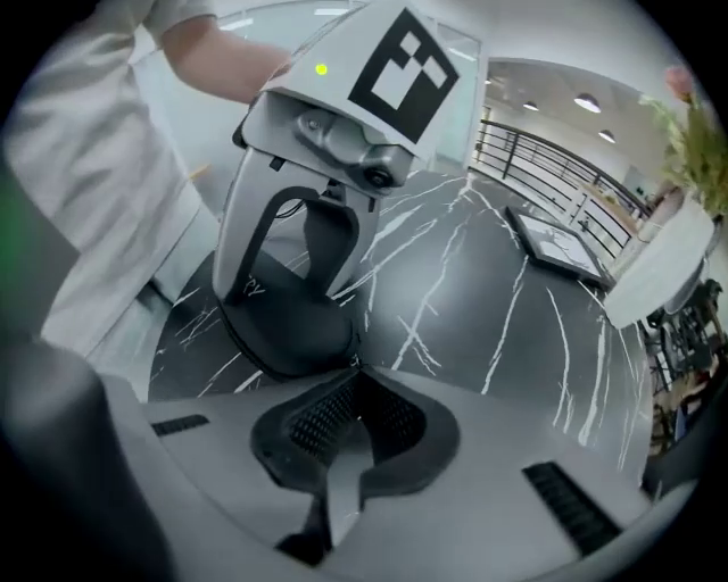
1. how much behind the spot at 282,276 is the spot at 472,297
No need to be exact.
36 mm
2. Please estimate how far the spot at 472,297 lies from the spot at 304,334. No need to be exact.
162 mm
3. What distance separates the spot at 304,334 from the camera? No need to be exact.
112 mm
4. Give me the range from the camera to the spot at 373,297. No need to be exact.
166 mm
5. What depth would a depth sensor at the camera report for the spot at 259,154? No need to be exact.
79 mm
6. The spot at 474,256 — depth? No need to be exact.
194 mm
